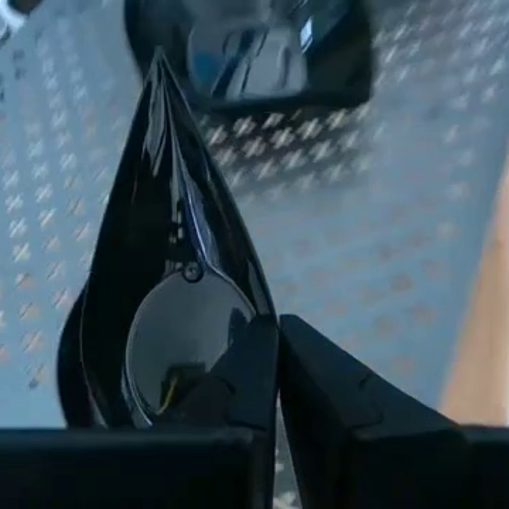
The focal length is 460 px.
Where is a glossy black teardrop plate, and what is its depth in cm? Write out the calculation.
Position in the image: (174, 287)
Edges: (99, 234), (267, 288)
Size in the image = √((267 - 99)² + (288 - 234)²) = 176 px
True size ≈ 4.3 cm
Depth = focal length · true size / size in the image = 460 · 4.3 / 176 = 11.2 cm
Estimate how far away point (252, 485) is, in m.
0.037
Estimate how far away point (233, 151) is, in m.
0.171
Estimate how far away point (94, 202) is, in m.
0.166
